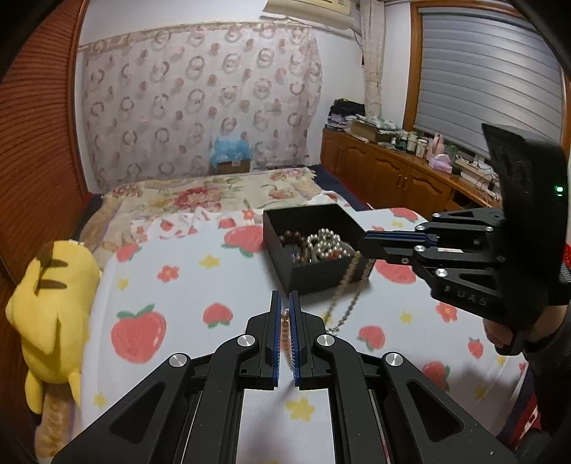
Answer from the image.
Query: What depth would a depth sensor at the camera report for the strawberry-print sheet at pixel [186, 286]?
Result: The camera is 27 centimetres from the strawberry-print sheet at pixel [186, 286].
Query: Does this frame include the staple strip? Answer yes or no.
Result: no
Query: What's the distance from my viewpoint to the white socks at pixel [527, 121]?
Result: I can't see the white socks here.
